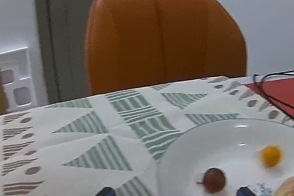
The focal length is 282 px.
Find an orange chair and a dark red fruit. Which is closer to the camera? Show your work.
Orange chair: at (164, 39), depth ≈ 74.8 cm
Dark red fruit: at (214, 179), depth ≈ 26.8 cm
Compare the depths: 26.8 < 74.8
Closer: dark red fruit
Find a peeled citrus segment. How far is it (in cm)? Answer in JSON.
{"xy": [292, 190], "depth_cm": 25.5}
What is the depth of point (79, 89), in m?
1.632
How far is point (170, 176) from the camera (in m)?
0.257
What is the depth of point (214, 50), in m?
0.782
